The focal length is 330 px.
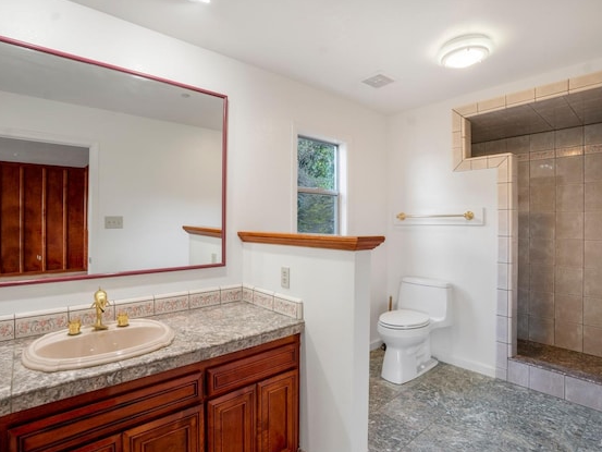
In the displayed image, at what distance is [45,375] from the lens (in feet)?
3.59

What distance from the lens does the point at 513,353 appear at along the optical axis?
9.05 ft

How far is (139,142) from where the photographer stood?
6.08ft

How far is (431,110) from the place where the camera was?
3.22 m

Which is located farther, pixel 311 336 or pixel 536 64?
pixel 536 64

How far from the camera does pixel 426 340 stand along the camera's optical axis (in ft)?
9.89

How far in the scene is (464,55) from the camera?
214 cm

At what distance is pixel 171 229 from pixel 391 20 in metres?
1.73

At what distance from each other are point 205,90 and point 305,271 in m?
1.31

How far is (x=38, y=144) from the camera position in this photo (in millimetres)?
1561

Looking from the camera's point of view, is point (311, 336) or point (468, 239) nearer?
point (311, 336)

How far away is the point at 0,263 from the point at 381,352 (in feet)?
9.90

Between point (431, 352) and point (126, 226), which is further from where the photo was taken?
point (431, 352)

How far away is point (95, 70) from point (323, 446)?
90.4 inches

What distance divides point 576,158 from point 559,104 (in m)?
0.74

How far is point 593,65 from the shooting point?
93.8 inches

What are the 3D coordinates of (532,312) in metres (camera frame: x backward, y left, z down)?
(-3.29, -2.23, 0.83)

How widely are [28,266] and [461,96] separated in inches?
133

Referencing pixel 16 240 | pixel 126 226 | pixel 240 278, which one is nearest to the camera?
pixel 16 240

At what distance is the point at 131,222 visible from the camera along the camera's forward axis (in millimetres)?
1819

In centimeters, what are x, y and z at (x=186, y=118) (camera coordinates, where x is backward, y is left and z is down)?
(-205, 71, -67)

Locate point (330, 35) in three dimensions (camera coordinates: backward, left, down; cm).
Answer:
(-202, -17, -115)

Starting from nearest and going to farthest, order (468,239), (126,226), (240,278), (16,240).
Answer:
(16,240) < (126,226) < (240,278) < (468,239)
